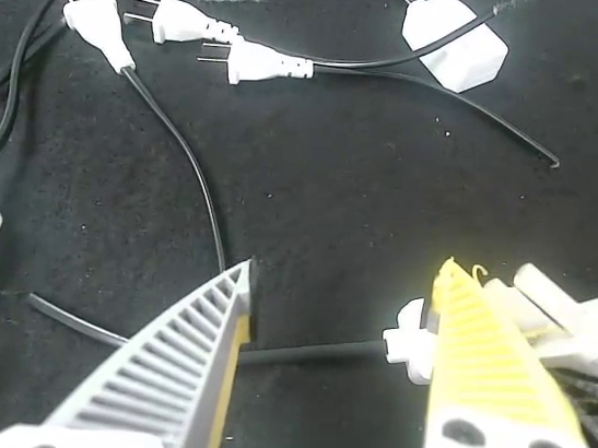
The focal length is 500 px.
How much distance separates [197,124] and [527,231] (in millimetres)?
150

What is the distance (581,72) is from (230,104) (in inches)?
7.29

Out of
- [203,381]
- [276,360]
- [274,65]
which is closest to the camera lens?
[203,381]

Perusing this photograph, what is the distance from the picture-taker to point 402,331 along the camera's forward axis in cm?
17.7

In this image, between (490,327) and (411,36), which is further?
(411,36)

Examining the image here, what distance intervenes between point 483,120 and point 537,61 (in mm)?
57

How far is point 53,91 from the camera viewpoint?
21.8 centimetres

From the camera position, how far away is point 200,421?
8.1cm

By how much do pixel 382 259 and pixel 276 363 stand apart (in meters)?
0.058

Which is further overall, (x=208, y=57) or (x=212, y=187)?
(x=208, y=57)

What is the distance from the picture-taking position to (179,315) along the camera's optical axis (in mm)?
98

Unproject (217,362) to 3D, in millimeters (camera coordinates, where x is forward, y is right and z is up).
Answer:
(90, -15, -25)

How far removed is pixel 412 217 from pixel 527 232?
50mm

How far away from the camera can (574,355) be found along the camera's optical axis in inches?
3.88

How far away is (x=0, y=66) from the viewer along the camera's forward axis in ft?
0.725

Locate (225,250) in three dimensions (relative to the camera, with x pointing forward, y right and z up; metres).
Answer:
(0.193, -0.028, -0.010)

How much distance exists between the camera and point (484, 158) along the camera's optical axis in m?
0.226

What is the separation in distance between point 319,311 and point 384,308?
0.081 ft

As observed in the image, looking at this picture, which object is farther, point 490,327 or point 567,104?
point 567,104

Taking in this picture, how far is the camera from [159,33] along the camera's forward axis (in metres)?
0.230

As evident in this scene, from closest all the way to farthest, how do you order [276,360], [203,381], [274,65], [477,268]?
1. [203,381]
2. [276,360]
3. [477,268]
4. [274,65]

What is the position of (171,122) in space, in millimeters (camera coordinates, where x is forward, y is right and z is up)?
(212, -55, 43)

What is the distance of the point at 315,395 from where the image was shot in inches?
6.81
